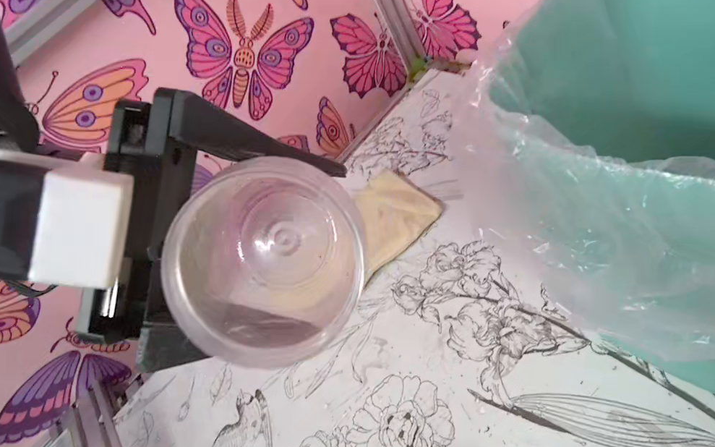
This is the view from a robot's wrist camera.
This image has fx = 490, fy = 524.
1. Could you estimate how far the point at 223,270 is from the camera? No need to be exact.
approx. 7 inches
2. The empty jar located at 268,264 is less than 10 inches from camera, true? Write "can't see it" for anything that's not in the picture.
yes
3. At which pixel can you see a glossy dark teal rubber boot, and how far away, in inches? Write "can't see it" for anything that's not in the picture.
can't see it
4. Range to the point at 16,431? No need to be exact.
approx. 28 inches
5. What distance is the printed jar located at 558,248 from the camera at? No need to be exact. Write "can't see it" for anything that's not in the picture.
can't see it
